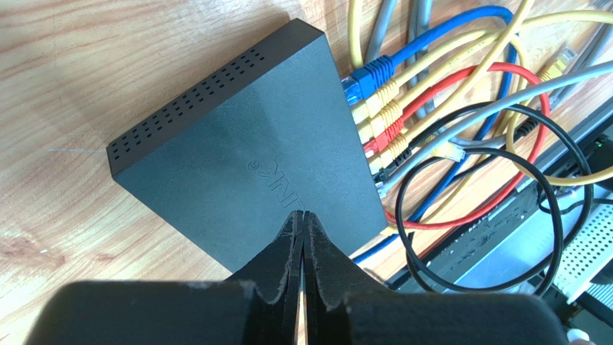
Q1. Answer this for the image: the coloured plugs at (x=375, y=118) closer to the camera than the wooden table at (x=56, y=79)? Return a boolean.
A1. false

Q2. What's the camera's distance to the switch at (x=247, y=158) in inches? Answer in a sentence.
A2. From where the picture was taken, the switch at (x=247, y=158) is about 6.1 inches away.

Q3. Tell me how far into the scene point (x=159, y=208) sits, measured from the camera. [inches] Answer in a sentence.
A3. The image puts point (x=159, y=208) at a depth of 5.7 inches.

Q4. How far off is the wooden table at (x=56, y=79) from the switch at (x=247, y=158) in inches? Answer in a sentence.
A4. As the crow flies, the switch at (x=247, y=158) to the wooden table at (x=56, y=79) is 3.0 inches.

